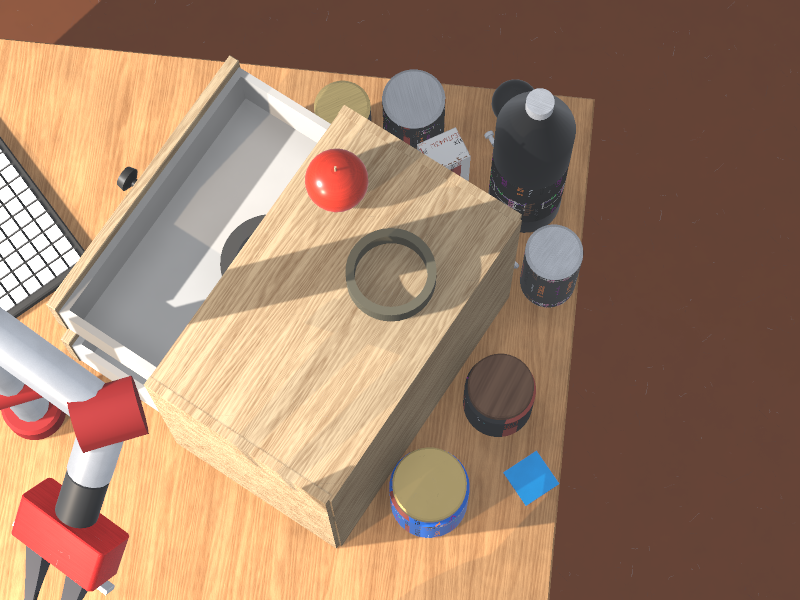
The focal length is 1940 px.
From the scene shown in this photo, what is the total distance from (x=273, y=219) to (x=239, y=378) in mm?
175

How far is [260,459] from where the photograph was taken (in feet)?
6.458

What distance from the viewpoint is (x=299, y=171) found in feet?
6.741

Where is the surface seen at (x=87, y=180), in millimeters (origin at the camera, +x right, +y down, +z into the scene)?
(-379, -145, 2359)

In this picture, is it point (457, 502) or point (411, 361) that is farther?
point (457, 502)

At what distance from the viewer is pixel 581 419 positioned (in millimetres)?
3182

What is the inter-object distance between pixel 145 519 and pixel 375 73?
1.308 metres

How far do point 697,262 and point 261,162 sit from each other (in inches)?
50.54

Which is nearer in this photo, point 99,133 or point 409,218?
point 409,218

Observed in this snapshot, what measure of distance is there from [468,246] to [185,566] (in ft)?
1.707

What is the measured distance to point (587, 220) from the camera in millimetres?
3277

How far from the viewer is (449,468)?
2154 mm

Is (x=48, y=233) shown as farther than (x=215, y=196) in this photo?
Yes

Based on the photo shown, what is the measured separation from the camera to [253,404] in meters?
1.985

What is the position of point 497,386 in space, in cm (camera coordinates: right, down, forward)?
(11.0, 9.7, 218.7)

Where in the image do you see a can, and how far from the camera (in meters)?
(551, 265), 2.198 meters

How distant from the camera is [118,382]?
170.5 cm

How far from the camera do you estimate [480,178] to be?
235.6cm
